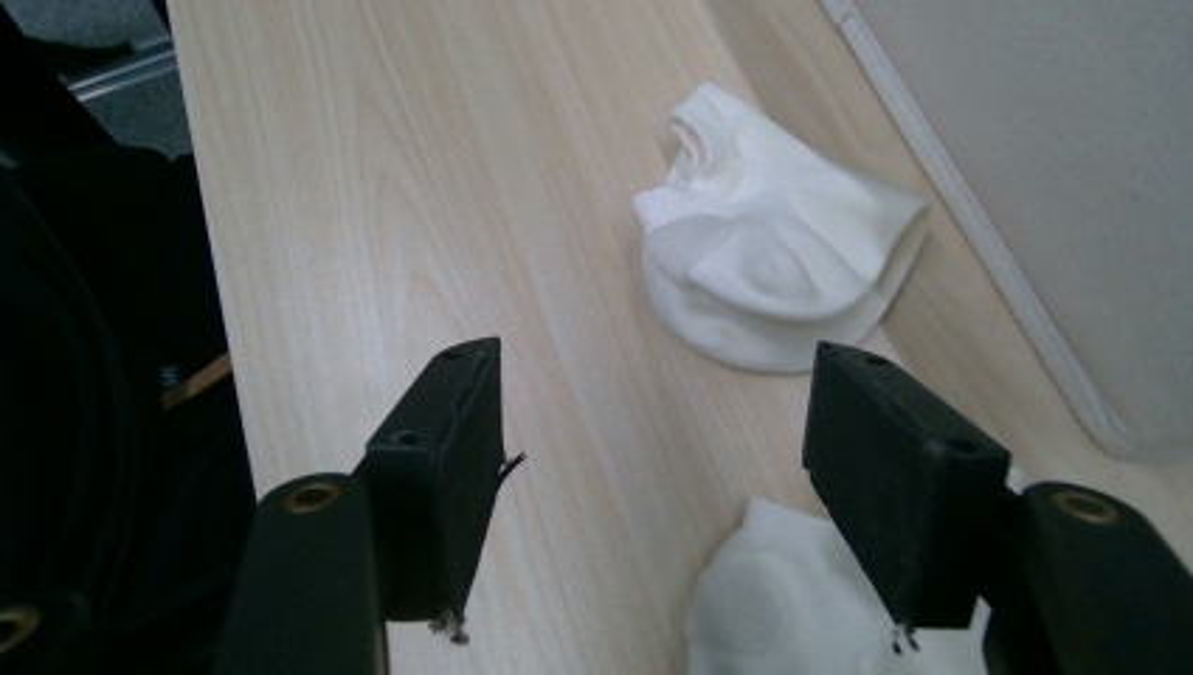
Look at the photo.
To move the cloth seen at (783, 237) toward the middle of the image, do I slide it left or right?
left

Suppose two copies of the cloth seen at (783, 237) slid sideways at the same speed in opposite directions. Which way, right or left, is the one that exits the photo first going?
right

